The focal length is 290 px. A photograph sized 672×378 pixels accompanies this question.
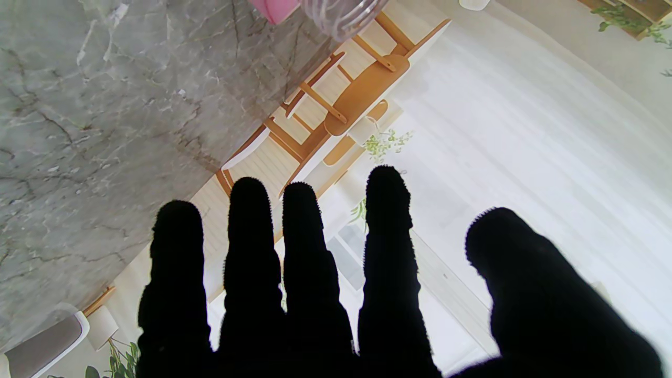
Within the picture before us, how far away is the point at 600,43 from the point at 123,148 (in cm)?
63.7

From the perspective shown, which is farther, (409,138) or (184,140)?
(409,138)

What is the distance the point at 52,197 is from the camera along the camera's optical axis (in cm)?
26.0

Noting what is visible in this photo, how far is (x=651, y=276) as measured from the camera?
37.2 cm

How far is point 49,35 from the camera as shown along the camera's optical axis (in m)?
0.158

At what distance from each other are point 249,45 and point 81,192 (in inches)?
9.15

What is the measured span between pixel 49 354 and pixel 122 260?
251mm

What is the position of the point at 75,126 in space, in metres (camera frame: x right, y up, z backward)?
(-0.198, 0.050, -0.221)

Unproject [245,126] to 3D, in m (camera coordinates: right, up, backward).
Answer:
(-0.141, 0.110, -0.488)

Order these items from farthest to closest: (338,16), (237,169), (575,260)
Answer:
(237,169), (575,260), (338,16)

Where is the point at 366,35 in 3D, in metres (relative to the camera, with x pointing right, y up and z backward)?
(0.067, 0.279, -0.513)

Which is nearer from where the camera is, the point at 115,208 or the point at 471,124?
the point at 115,208

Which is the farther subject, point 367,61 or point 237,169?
point 237,169

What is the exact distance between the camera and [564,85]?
41.6 cm

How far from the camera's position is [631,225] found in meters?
0.381

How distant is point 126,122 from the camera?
261mm

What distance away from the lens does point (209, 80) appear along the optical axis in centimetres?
31.1

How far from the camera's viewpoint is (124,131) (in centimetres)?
26.9

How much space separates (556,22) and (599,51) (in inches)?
2.92

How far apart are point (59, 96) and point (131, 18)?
0.238ft

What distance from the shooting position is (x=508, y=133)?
0.431 m

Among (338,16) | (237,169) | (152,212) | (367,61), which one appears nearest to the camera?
(338,16)

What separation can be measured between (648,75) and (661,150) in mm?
107
